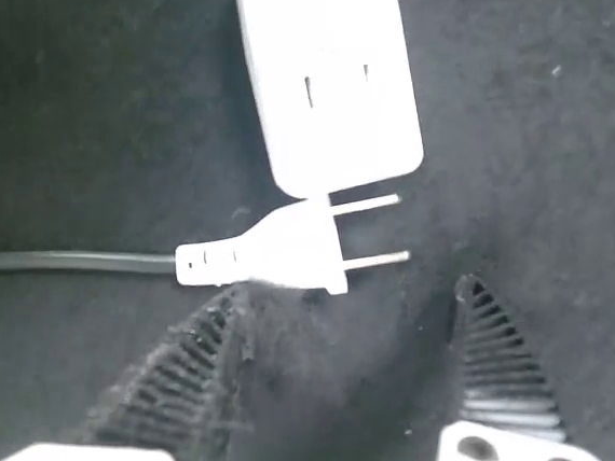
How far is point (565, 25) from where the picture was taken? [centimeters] I'd say 11.7 cm.
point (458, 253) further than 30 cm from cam No
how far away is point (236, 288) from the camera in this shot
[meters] Roughly 0.117 m from the viewpoint.
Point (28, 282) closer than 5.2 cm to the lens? No
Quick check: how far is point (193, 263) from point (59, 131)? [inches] Best guess: 1.6 in.
